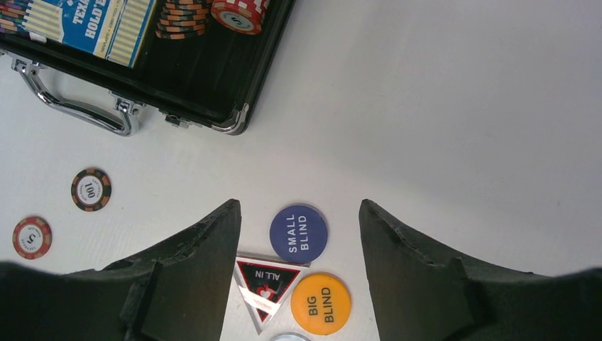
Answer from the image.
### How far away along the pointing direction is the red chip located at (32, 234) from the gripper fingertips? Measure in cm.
The red chip located at (32, 234) is 5.5 centimeters ahead.

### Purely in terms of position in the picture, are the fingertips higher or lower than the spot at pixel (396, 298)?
The fingertips are higher in the picture.

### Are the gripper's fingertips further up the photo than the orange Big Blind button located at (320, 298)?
Yes.

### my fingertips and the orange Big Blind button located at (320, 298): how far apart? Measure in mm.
132 millimeters, roughly.

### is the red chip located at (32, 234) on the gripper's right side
no

